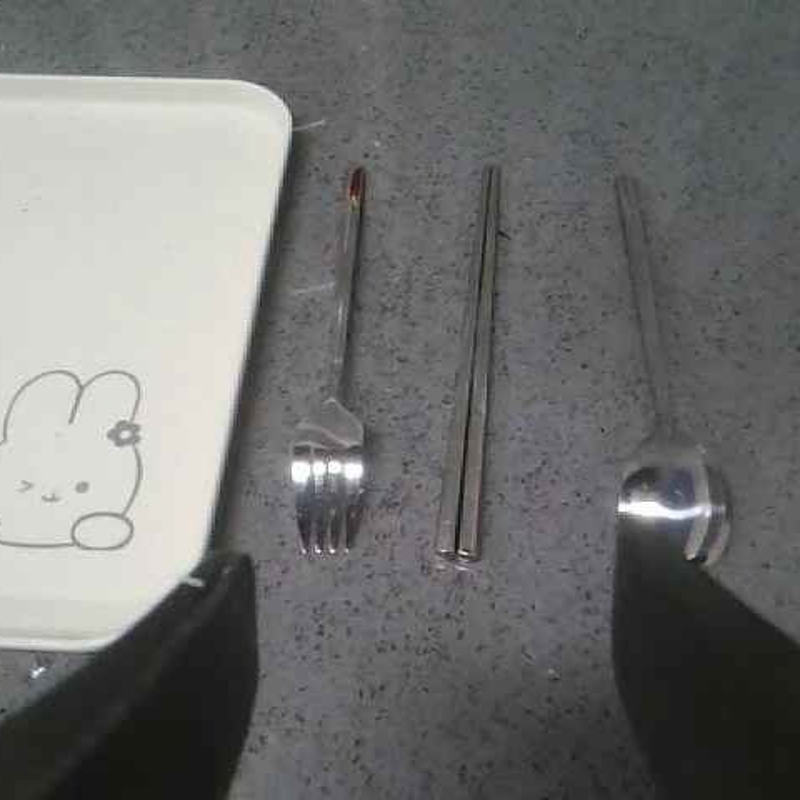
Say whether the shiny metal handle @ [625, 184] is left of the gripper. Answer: No.
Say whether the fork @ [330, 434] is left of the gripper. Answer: Yes.
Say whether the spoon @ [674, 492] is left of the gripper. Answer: No.
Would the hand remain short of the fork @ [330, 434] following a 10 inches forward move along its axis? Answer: No.
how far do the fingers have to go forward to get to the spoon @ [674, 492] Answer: 15 centimetres.
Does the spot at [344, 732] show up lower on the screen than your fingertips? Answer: Yes.
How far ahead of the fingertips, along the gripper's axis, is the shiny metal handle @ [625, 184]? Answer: 27 centimetres.
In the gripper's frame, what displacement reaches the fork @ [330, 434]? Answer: 4 centimetres left, 5 centimetres down, 17 centimetres forward.
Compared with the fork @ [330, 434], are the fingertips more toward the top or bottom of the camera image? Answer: Bottom.
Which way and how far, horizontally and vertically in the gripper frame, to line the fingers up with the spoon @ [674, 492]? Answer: 8 centimetres right, 6 centimetres down.
